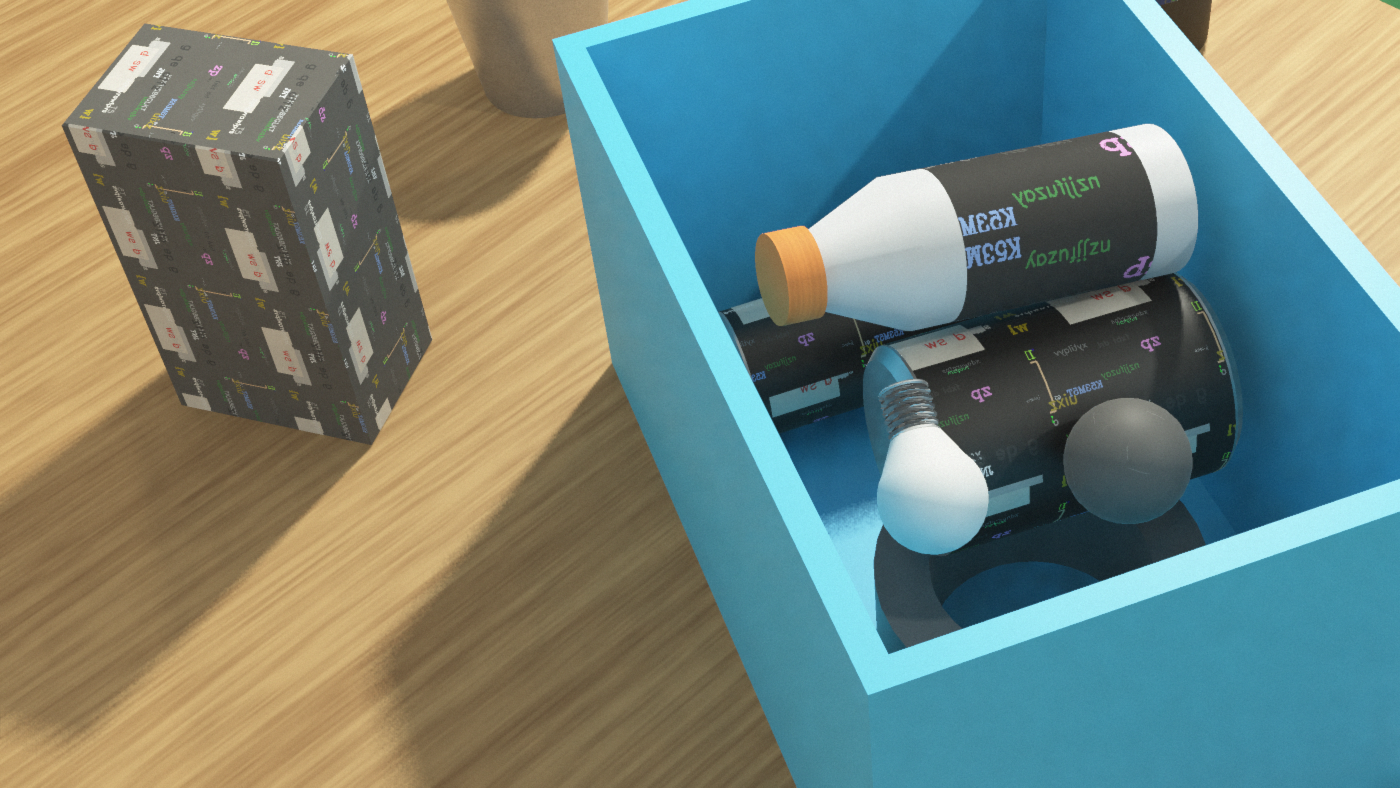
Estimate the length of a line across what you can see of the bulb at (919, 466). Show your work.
Real span: about 2.8 cm
Edges: (884, 466), (977, 466)
Span in the image = 977 - 884 = 93 px
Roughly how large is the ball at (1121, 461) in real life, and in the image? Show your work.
Real span: about 3.9 cm
Edges: (1064, 461), (1191, 461)
Span in the image = 1191 - 1064 = 127 px
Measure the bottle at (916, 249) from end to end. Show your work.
Real span: about 14.5 cm
Edges: (758, 282), (1195, 192)
Span in the image = sqrt((1195 - 758)^2 + (282 - 192)^2) = 446 px
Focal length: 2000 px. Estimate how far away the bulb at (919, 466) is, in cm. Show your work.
Depth = focal length * real span / span in the image = 2000 * 2.8 / 93 = 60.2 cm
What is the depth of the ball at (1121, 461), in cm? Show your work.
Depth = focal length * real span / span in the image = 2000 * 3.9 / 127 = 61.4 cm
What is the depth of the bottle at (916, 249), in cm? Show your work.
Depth = focal length * real span / span in the image = 2000 * 14.5 / 446 = 65.0 cm
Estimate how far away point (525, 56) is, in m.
0.916
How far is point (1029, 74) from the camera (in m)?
0.789
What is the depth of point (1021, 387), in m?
0.644
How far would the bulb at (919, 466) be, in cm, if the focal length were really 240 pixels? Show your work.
Depth = focal length * real span / span in the image = 240 * 2.8 / 93 = 7.2 cm
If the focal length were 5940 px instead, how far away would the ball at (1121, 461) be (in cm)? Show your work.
Depth = focal length * real span / span in the image = 5940 * 3.9 / 127 = 182.4 cm
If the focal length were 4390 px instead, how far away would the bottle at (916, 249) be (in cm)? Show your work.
Depth = focal length * real span / span in the image = 4390 * 14.5 / 446 = 142.7 cm
